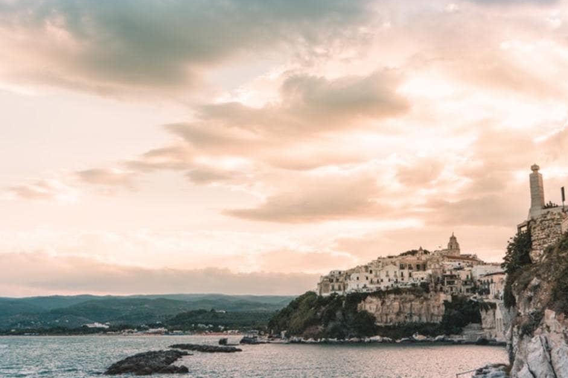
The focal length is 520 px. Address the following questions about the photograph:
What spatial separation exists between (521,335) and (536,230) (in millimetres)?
15890

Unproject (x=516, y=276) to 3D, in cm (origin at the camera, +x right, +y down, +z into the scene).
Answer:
(1505, 565, 3207)

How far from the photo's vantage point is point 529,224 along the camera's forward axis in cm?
3655

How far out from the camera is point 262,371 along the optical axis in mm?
67305

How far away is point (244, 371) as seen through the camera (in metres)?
67.4

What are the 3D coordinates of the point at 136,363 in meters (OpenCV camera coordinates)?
(-20.27, 24.41, 74.28)

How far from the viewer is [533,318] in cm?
2081

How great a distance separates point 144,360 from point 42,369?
45.9ft

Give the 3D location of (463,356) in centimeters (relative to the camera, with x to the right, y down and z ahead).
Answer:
(2775, 2582, 7702)

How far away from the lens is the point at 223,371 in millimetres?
68556

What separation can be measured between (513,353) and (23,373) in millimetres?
68197

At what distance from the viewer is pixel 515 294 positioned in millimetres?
28839

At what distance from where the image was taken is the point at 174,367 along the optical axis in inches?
2786

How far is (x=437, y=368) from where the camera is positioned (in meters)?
61.3

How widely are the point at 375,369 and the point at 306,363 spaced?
1477 centimetres

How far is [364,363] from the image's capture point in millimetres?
72752
